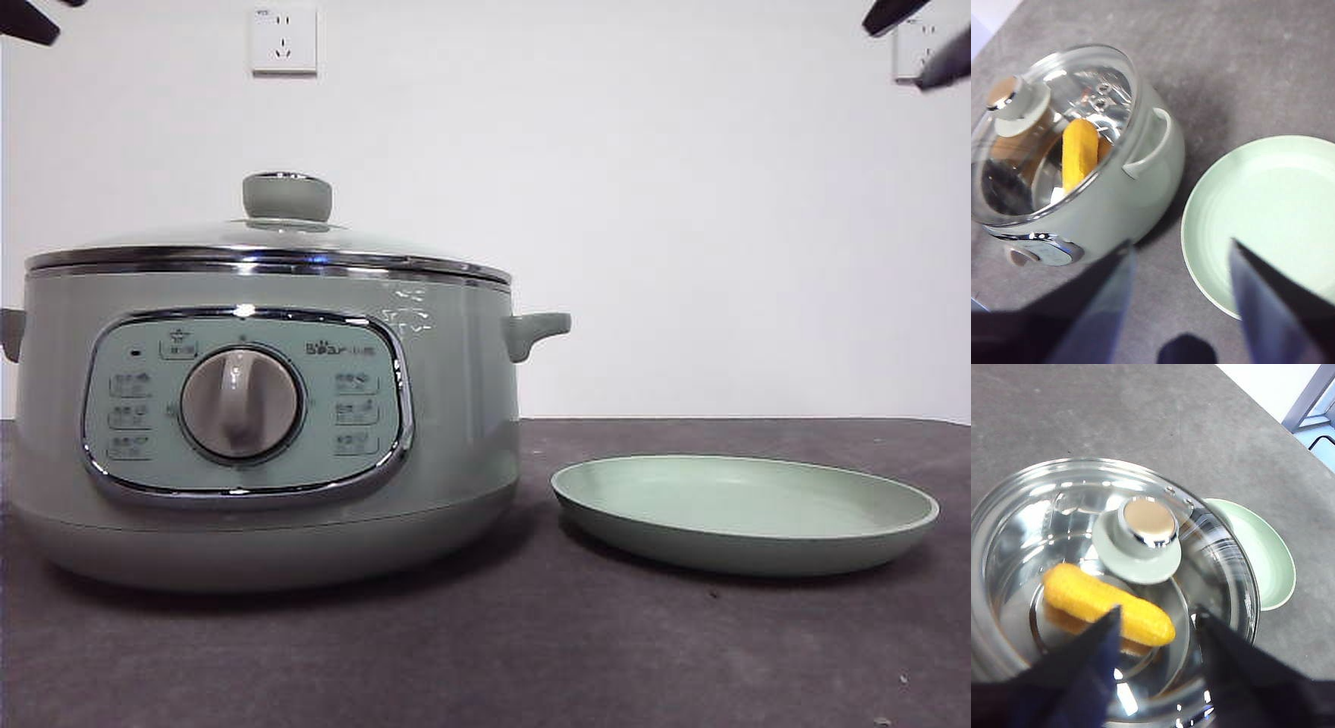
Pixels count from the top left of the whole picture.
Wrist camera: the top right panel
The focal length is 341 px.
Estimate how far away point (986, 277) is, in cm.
49.8
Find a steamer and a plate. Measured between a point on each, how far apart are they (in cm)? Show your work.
Steamer: at (1137, 189), depth: about 34.8 cm
Plate: at (1289, 221), depth: about 35.2 cm
Difference in the image plane: about 15.9 cm
Depth difference = 35.2 - 34.8 = 0.4 cm
Distance = sqrt(difference in the image plane^2 + depth difference^2) = sqrt(15.9^2 + 0.4^2) = 15.9 cm
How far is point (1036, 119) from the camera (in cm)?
33.7
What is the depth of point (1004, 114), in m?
0.34
